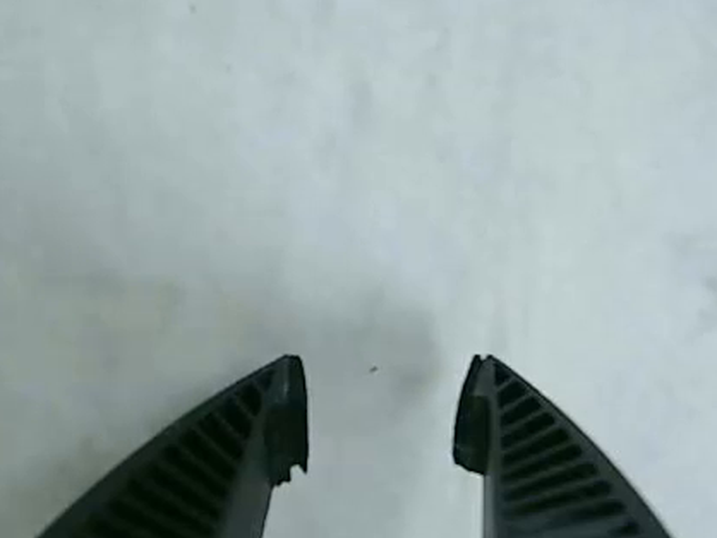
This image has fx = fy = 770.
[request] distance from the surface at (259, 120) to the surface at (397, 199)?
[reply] 2.6 centimeters
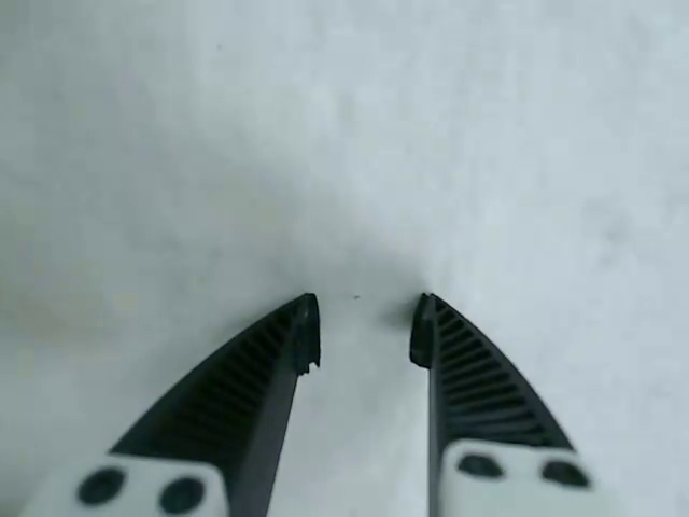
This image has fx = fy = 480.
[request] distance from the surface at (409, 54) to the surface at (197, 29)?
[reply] 4.7 centimeters
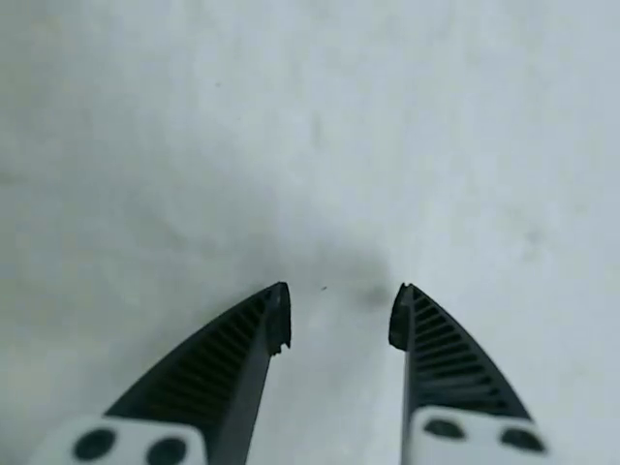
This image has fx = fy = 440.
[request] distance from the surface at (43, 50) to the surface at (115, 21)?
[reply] 1.9 centimeters
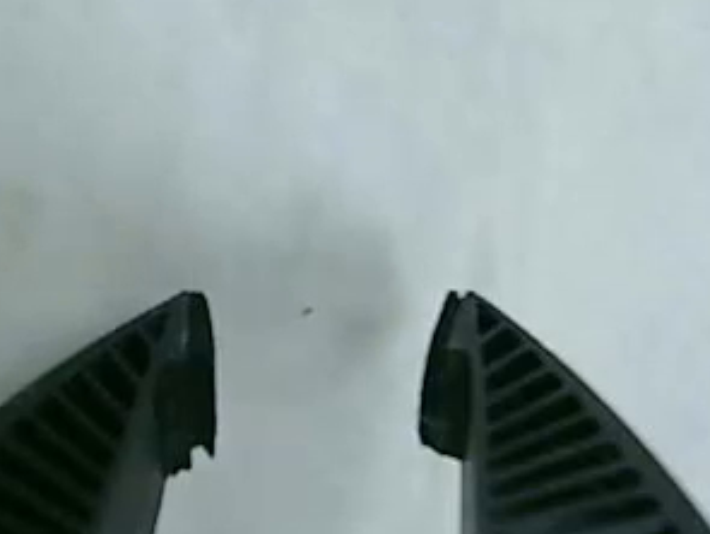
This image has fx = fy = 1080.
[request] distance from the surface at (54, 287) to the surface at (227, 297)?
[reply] 2.1 centimeters
